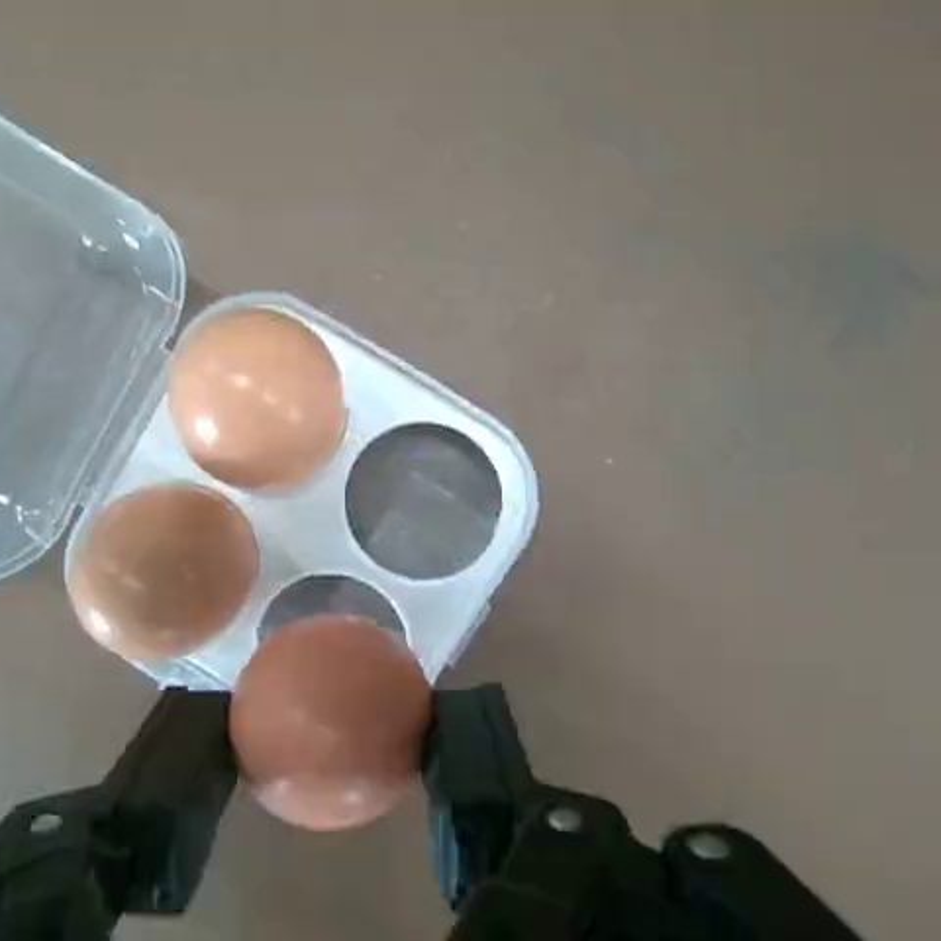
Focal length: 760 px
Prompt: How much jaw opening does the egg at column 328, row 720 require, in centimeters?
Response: I'd estimate 3.3cm.

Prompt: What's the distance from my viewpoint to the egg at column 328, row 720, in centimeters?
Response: Roughly 12.0cm from the viewpoint.

